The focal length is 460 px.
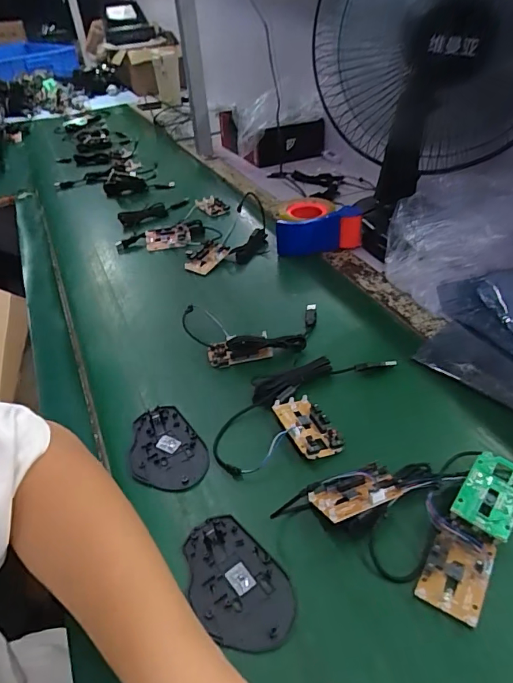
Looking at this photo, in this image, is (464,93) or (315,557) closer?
(315,557)

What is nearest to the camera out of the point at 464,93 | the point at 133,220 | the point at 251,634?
the point at 251,634

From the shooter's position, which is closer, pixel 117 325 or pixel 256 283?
pixel 117 325

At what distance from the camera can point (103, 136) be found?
1527 millimetres

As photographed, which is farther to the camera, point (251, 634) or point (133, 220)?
point (133, 220)

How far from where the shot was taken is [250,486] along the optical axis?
1.421 feet

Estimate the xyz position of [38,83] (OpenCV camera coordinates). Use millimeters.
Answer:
(-1047, -1242, 2215)

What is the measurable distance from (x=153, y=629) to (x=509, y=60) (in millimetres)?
715

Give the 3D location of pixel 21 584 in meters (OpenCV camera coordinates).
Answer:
(-0.255, 0.265, 0.500)

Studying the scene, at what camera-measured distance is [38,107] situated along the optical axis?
2053 mm

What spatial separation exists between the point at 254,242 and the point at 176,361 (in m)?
0.332

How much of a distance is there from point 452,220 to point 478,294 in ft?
0.371

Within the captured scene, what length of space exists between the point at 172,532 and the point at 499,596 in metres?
0.264

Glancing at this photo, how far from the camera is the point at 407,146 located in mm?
796

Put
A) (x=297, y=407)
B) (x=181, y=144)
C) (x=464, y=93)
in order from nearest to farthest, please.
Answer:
(x=297, y=407) → (x=464, y=93) → (x=181, y=144)

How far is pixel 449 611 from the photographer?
13.43 inches

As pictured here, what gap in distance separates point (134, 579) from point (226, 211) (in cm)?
81.9

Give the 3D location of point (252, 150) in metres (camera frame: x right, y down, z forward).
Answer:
(-0.009, -0.481, 1.159)

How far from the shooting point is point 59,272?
2.723 ft

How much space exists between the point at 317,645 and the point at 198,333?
14.74 inches

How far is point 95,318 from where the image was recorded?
687 mm

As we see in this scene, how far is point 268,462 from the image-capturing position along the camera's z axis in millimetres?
445

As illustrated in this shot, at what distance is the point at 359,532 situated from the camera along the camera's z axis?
39.3 cm
